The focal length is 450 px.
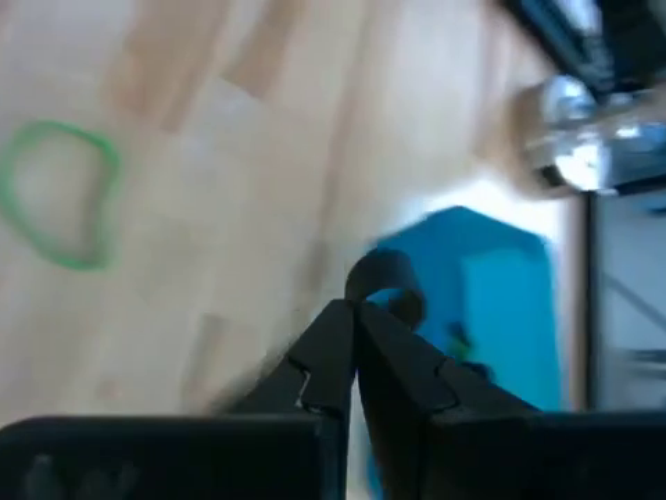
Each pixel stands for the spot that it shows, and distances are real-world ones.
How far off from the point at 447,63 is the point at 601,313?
310 millimetres

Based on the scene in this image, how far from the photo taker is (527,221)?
1.483 feet

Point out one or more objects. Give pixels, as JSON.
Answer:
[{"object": "dark rubber band", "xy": [380, 282]}]

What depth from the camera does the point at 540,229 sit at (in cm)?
46.6

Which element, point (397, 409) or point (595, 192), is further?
point (595, 192)

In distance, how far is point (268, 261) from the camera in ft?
0.841

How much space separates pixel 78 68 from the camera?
0.206 metres

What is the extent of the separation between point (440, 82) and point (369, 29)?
8.5 centimetres

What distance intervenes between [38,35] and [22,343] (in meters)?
0.136

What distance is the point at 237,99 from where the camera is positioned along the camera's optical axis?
26.0 cm

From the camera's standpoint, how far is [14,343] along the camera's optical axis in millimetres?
175

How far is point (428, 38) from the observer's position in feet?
1.282

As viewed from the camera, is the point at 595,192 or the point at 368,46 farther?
the point at 595,192

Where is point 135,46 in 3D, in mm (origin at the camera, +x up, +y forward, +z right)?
(104, 225, -101)

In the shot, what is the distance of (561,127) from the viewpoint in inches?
17.95

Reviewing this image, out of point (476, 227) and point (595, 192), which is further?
point (595, 192)

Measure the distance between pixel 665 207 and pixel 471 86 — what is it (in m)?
3.787

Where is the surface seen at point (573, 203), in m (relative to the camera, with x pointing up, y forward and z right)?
(0.054, 0.524, 0.276)
